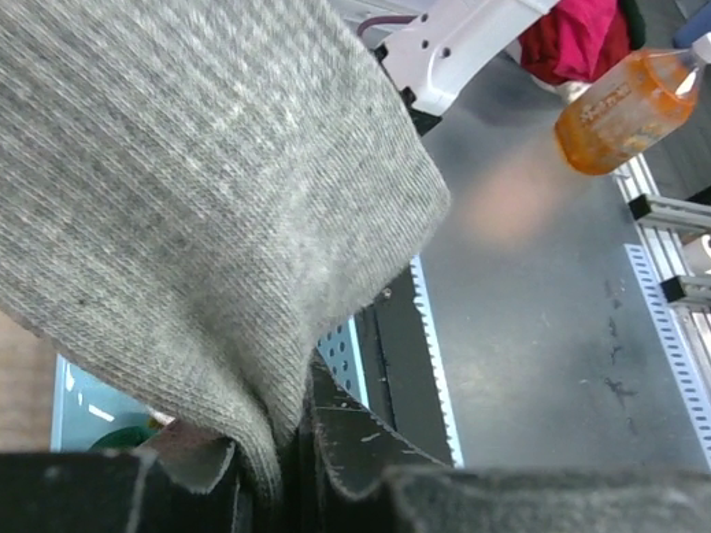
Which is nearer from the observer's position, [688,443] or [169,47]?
[169,47]

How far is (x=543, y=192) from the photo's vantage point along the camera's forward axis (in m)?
0.794

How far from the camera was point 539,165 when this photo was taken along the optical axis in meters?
0.817

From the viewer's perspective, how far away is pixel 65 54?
67 millimetres

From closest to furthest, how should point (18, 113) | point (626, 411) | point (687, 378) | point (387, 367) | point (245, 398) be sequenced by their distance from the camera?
point (18, 113), point (245, 398), point (387, 367), point (626, 411), point (687, 378)

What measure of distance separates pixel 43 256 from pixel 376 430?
0.054 metres

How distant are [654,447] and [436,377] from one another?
11.15 inches

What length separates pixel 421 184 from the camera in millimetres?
114

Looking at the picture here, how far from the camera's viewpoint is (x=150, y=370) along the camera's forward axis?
0.083m

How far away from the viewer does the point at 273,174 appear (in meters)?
0.088

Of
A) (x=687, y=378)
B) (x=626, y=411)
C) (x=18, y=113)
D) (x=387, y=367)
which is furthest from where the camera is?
(x=687, y=378)

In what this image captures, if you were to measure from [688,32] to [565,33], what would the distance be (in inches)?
118.27

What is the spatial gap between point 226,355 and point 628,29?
1.001 meters

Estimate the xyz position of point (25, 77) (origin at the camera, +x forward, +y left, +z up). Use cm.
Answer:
(6.7, 4.0, 2.3)

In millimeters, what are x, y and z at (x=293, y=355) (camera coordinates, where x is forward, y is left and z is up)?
(92, 10, -14)

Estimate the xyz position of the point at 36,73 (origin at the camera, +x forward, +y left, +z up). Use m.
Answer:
(0.067, 0.038, 0.023)

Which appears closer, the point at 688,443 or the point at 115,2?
the point at 115,2

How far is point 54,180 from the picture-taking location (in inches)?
2.86

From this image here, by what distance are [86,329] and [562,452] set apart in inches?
23.91

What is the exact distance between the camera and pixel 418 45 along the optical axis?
478 mm

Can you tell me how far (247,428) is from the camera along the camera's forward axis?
86 mm

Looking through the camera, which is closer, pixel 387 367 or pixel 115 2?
pixel 115 2

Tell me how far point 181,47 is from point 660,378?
779 millimetres
